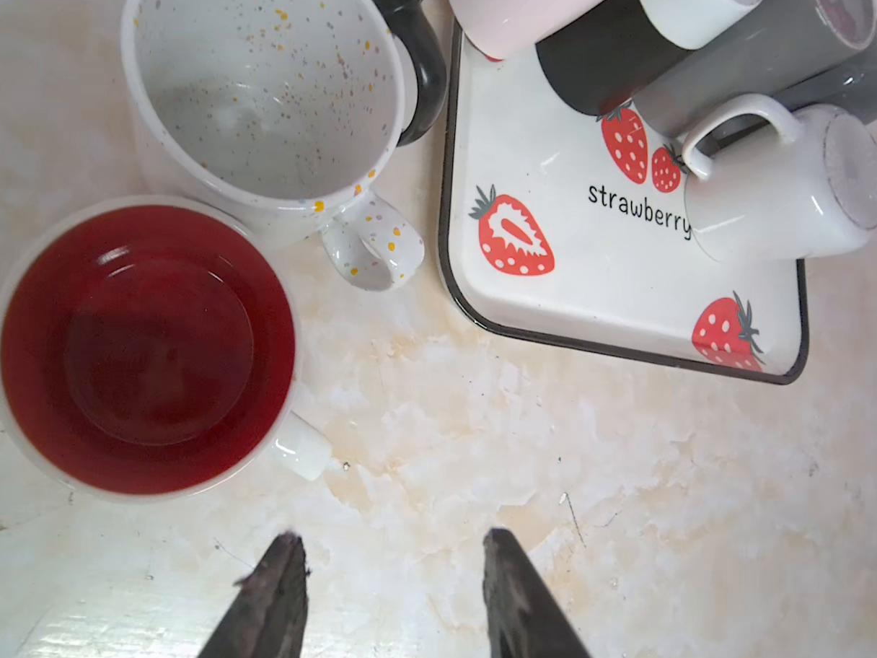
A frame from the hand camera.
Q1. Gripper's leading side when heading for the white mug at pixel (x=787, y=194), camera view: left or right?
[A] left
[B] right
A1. [B]

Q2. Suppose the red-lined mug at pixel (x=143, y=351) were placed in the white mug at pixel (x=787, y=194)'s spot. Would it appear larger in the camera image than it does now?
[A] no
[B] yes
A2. [A]

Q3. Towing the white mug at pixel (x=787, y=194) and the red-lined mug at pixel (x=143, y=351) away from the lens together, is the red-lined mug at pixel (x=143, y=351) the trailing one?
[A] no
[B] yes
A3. [B]

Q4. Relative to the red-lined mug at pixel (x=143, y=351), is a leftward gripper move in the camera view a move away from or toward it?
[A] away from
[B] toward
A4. [B]

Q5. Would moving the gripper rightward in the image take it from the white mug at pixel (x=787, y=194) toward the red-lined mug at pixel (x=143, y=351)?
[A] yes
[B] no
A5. [B]

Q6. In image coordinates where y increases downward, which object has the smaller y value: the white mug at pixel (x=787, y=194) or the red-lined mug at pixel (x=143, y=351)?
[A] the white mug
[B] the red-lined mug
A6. [A]

